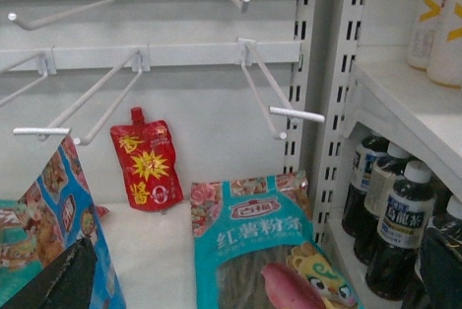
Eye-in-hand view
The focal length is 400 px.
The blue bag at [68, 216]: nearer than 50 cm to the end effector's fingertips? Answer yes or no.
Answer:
yes
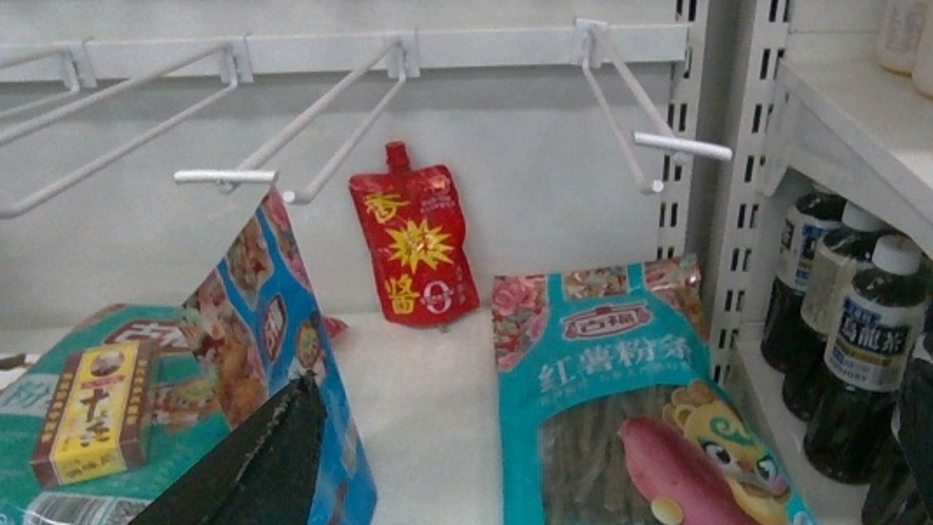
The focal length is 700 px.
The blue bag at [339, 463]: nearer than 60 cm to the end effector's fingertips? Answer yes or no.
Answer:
yes
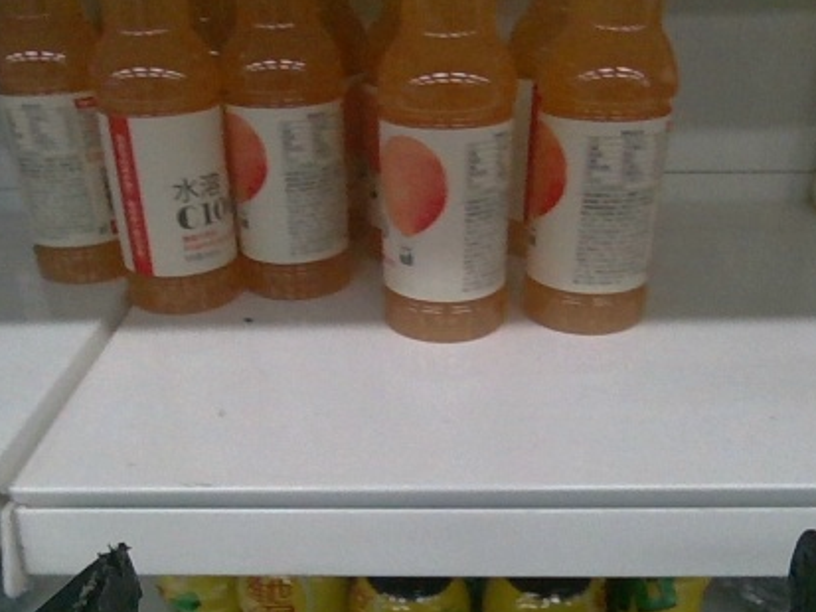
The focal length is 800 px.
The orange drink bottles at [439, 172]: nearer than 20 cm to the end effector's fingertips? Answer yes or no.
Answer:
no
